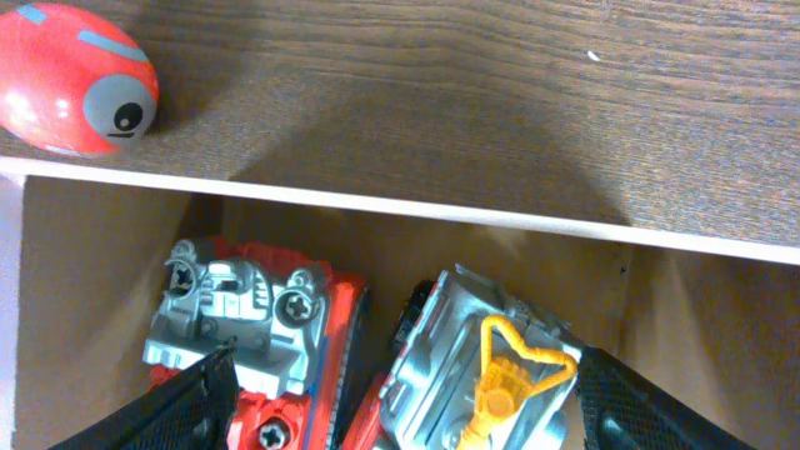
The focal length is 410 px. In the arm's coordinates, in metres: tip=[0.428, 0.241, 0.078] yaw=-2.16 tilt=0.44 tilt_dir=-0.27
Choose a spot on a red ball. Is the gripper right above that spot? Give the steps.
Red ball: pixel (79, 81)
Going straight down, the gripper lands at: (413, 329)
Gap right in the picture ≈ -0.132 m
Gap up in the picture ≈ 0.089 m
Picture right, in the arm's axes = (cos(yaw), sin(yaw)) = (cos(-2.16), sin(-2.16)) = (-0.556, -0.831)
Picture up, in the arm's axes = (-sin(yaw), cos(yaw)) = (0.831, -0.556)
Move = gap right × picture right + gap up × picture up = -0.132 × (-0.556, -0.831) + 0.089 × (0.831, -0.556) = (0.147, 0.060) m
New position = tip + move = (0.428, 0.241) + (0.147, 0.060) = (0.575, 0.301) m
Distance to move = √(0.147² + 0.060²) = 0.159 m
Lined up (within 0.02 m)? 0.159 ≥ 0.02, so no
